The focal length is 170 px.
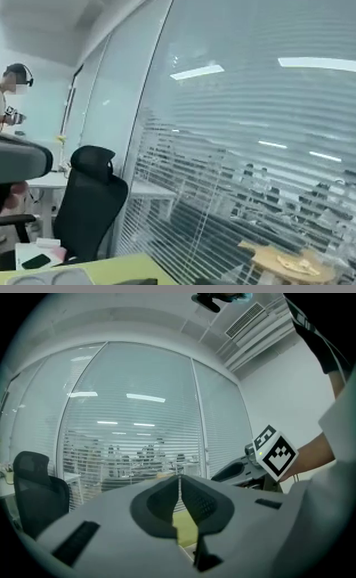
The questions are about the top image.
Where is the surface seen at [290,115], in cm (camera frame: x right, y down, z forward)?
(26.7, -7.7, 38.7)

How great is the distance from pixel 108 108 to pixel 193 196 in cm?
95.3

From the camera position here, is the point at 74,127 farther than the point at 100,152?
Yes

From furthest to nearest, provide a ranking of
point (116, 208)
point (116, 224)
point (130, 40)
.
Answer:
point (130, 40)
point (116, 224)
point (116, 208)

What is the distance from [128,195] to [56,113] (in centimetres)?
323.9

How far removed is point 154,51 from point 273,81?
684 mm

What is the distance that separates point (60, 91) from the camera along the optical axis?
3.138 metres

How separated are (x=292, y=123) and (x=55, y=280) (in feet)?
2.144

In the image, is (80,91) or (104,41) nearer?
(104,41)

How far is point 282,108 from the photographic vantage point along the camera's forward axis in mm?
406

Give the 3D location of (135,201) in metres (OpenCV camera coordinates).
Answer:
(-0.209, 0.275, 0.778)

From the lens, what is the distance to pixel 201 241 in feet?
1.553

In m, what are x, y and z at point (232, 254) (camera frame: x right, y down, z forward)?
(0.154, 0.300, 0.391)

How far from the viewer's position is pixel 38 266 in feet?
1.788

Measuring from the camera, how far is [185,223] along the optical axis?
53.7cm

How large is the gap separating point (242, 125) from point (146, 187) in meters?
0.477

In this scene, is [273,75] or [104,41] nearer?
[273,75]

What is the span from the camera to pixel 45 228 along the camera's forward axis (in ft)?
3.339

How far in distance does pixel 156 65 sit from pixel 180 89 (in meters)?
0.272

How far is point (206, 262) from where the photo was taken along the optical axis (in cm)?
43.8

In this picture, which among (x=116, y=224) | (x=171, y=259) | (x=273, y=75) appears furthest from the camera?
(x=116, y=224)

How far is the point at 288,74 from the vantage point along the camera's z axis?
41.3cm

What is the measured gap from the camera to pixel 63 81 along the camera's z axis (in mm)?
3152
